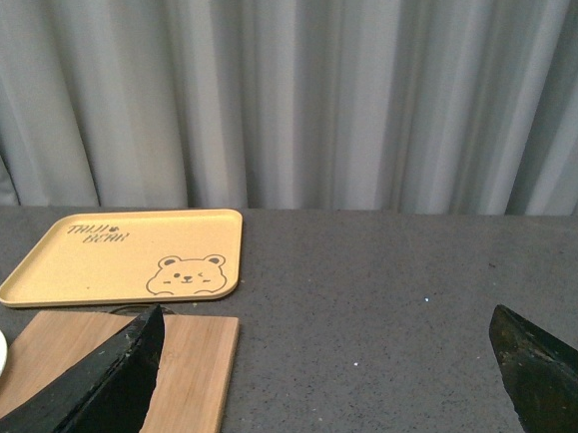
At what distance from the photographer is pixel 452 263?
0.580m

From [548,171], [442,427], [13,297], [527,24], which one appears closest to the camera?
[442,427]

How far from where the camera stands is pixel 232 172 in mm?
707

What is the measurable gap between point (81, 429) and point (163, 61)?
2.104ft

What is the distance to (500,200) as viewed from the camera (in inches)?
27.89

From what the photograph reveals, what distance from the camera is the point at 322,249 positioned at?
2.007 feet

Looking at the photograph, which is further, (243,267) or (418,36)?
(418,36)

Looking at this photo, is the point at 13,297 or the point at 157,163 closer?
the point at 13,297

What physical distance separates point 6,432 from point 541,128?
0.789m

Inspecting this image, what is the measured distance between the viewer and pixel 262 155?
28.56 inches

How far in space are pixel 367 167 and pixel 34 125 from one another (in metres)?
0.555

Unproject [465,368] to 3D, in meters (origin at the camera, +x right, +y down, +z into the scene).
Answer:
(0.186, 0.160, 0.413)

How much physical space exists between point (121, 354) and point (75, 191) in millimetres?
732

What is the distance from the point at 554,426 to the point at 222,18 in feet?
2.066

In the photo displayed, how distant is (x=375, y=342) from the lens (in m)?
0.443

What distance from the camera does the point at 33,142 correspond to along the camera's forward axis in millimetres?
648

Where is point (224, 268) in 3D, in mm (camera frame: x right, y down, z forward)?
(-92, 74, 559)

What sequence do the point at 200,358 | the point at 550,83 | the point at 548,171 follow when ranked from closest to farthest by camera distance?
1. the point at 200,358
2. the point at 550,83
3. the point at 548,171

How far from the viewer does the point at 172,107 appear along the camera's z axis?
0.660m

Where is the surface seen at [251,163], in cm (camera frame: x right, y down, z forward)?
(-7.0, -9.8, 73.6)

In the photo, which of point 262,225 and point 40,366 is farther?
point 262,225

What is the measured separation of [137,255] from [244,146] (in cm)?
26.6

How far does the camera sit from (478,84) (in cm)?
63.5
